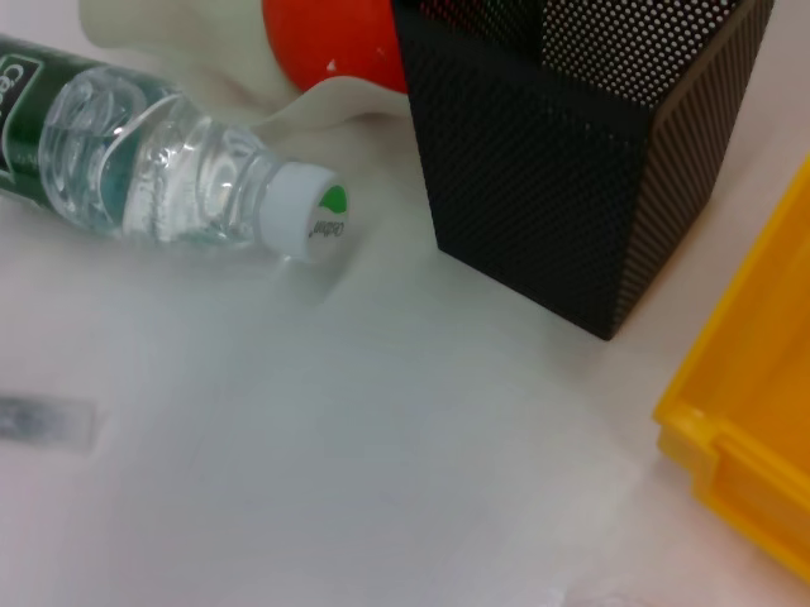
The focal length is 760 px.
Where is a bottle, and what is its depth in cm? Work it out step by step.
Pixel: (108, 146)
Opposite edges: (144, 239), (182, 95)
Span in the image = sqrt((182 - 144)**2 + (239 - 95)**2) = 149 px
Real span ~ 5.2 cm
Depth = focal length * real span / span in the image = 760 * 5.2 / 149 = 26.5 cm
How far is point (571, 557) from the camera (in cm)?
22.6
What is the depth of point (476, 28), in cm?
22.2
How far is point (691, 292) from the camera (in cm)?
26.2
